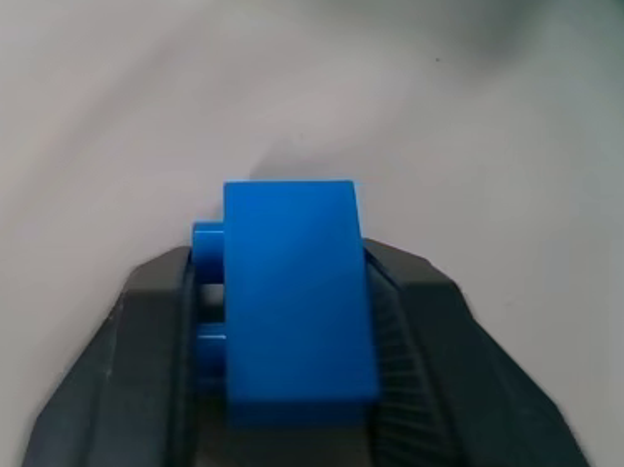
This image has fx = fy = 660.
| range to the small blue block near (288, 303) | 83 millimeters |
| the surface at (115, 318)/the surface at (4, 231) farther from lens | the surface at (4, 231) |
| the surface at (305, 246) z distance from camera | 87 millimeters |
| the surface at (363, 298) observed depth | 84 millimeters |
| nearer of the surface at (273, 4) and the surface at (132, 226) | the surface at (132, 226) |
| dist the surface at (115, 318) to the small blue block near (288, 303) | 22 millimeters |
